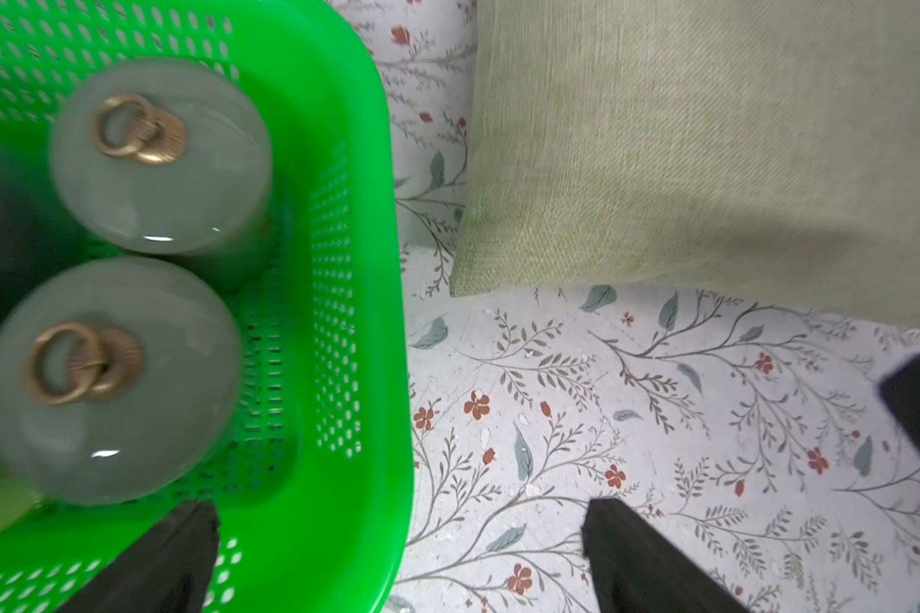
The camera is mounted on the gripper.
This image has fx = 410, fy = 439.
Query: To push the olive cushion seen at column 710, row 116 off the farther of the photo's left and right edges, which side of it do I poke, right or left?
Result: right
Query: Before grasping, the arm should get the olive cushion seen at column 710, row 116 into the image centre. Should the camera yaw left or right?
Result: right
